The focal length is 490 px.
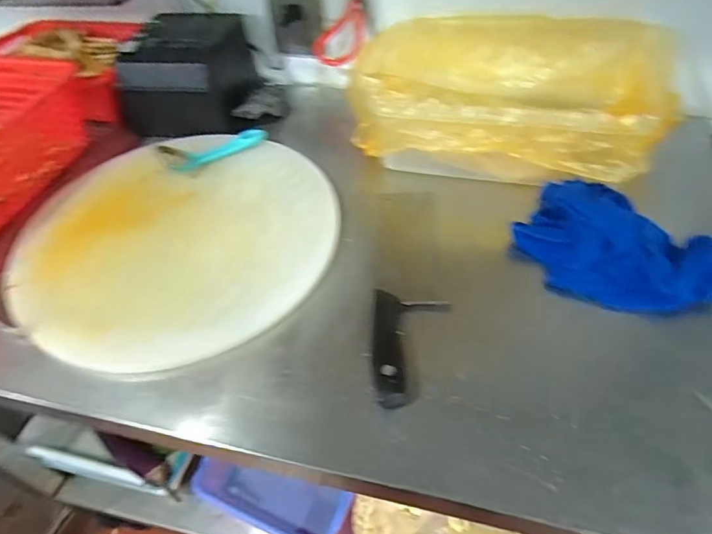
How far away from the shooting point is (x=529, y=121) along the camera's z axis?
531 millimetres

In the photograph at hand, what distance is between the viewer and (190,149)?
660 millimetres

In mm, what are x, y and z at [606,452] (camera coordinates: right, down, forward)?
(211, 156, 401)

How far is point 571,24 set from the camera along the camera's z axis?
0.628m

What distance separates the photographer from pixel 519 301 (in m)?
0.497

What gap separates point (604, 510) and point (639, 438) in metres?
0.076

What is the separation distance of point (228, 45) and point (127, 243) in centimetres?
32.8

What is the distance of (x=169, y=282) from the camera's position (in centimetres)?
52.8

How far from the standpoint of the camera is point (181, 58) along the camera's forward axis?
718mm

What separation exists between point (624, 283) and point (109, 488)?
1.033 m

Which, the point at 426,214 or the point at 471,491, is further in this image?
the point at 426,214

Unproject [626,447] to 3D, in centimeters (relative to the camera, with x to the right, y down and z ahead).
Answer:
(22.9, 15.3, 40.3)

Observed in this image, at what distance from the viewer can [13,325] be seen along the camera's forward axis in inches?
20.22

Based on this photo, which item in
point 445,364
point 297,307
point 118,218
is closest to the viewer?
point 445,364

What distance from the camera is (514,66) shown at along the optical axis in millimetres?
679

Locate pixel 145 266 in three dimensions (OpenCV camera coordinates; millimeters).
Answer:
(-229, 0, 537)

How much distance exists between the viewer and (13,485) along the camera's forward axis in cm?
94.5

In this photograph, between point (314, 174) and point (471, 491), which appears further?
point (314, 174)

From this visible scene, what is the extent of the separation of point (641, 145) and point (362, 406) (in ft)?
1.339

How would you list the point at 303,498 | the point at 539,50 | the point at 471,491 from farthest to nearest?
the point at 303,498 > the point at 539,50 > the point at 471,491

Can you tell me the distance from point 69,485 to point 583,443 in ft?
3.462

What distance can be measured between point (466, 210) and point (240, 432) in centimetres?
36.0

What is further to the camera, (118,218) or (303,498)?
(303,498)
